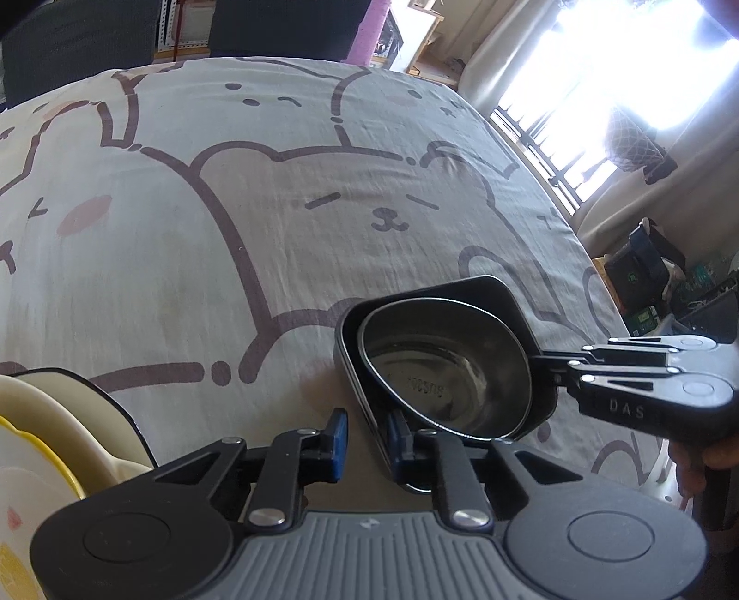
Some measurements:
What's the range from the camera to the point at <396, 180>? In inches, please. 12.3in.
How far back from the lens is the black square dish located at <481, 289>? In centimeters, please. 20.9cm.
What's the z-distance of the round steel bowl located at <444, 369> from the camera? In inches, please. 8.3in.
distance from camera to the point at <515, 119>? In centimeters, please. 216.9cm.
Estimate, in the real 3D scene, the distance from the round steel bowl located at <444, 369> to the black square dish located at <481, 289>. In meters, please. 0.056m.
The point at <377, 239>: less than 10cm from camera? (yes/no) No.
